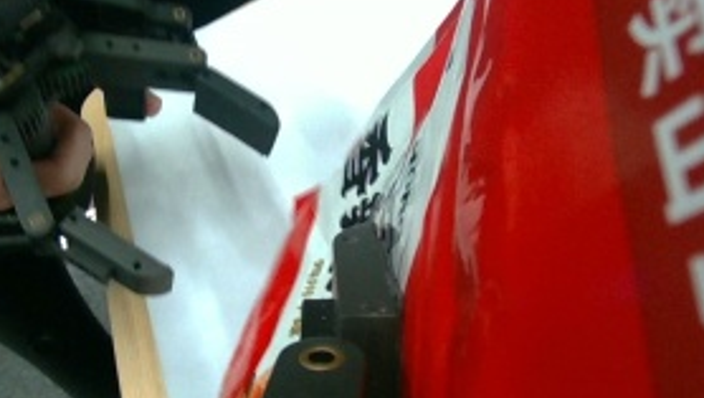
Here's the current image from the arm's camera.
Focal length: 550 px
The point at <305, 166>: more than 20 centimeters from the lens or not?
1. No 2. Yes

2. Yes

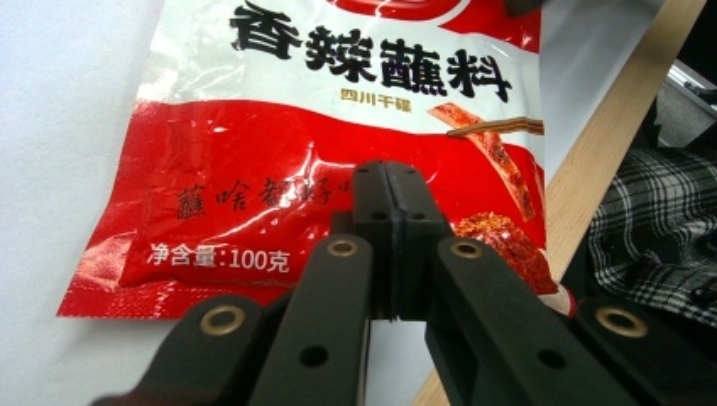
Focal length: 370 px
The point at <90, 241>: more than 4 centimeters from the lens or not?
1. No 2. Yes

2. Yes

